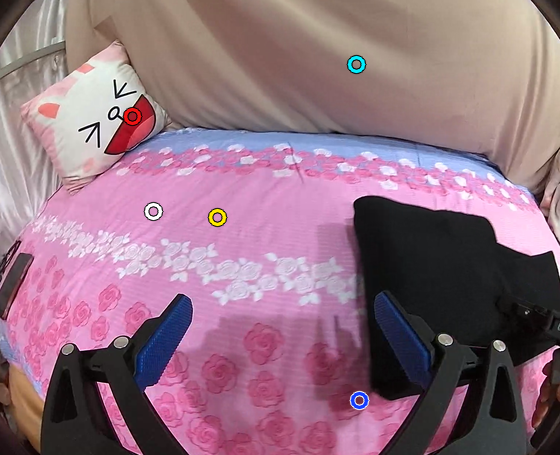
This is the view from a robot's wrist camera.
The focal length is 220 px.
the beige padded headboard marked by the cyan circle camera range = 12.2 inches
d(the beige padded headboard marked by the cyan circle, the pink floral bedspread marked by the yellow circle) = 14.2 inches
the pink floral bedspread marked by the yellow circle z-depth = 12.0 inches
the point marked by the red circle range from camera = 17.6 inches
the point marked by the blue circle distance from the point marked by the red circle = 27.8 inches
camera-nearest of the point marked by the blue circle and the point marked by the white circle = the point marked by the blue circle
